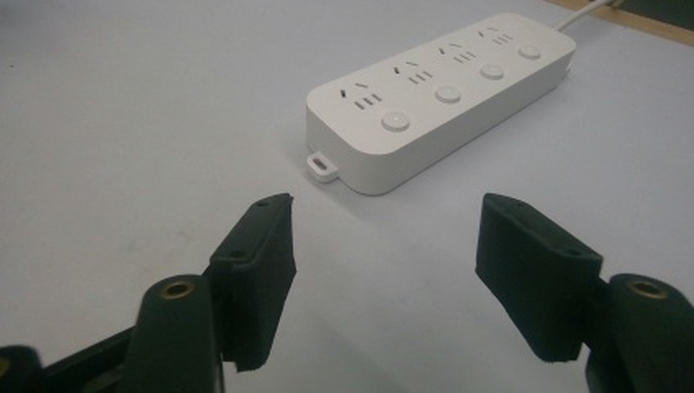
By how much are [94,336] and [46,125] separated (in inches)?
6.13

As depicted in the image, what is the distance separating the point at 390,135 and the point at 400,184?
0.03 metres

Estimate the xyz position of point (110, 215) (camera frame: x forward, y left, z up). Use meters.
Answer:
(0.183, 0.122, -0.010)

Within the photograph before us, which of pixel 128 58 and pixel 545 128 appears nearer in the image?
pixel 545 128

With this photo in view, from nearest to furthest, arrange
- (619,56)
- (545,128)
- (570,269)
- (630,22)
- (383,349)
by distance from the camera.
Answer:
1. (570,269)
2. (383,349)
3. (545,128)
4. (619,56)
5. (630,22)

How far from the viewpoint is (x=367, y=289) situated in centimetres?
16.3

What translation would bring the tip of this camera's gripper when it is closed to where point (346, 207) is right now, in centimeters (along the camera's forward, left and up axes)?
(8.0, 0.9, 0.1)

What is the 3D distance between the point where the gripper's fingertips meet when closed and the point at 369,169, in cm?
7.2

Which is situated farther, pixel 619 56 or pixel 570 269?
pixel 619 56

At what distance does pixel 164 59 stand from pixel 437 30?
0.770ft

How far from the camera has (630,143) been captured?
0.24m

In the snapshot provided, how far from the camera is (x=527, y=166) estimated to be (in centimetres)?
21.9

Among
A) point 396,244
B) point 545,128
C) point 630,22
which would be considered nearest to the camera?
point 396,244

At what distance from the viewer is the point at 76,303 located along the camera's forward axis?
152 millimetres

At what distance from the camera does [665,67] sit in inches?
11.88

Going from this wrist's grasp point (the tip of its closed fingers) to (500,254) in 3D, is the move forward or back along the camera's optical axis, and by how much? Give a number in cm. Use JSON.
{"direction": "back", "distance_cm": 2.2}

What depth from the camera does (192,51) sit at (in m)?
0.28

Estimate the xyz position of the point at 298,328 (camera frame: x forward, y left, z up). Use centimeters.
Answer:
(15.0, 2.0, -5.6)

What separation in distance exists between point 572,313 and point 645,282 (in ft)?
0.05

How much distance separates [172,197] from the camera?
192mm

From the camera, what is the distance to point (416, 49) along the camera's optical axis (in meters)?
0.24

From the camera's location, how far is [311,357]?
5.63 inches

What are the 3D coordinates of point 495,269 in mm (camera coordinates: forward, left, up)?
(93, -39, -19)

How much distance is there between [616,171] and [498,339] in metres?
0.15

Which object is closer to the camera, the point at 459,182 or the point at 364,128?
the point at 364,128

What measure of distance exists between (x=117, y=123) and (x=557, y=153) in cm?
28.4

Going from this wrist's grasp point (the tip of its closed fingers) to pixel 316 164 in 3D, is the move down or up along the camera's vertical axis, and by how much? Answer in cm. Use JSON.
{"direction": "up", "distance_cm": 2.5}
